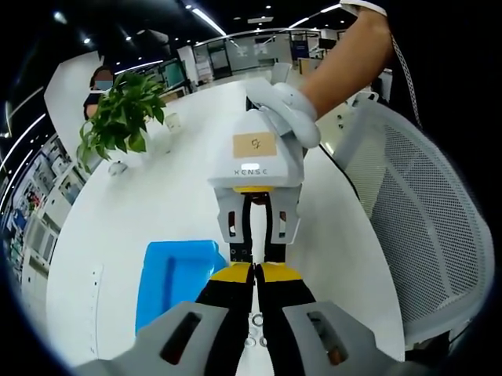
End to end, the tan label at [249, 144] spans about 2.4 cm.
From the viewpoint of this photo, the tan label at [249, 144] is 9.5 cm away.
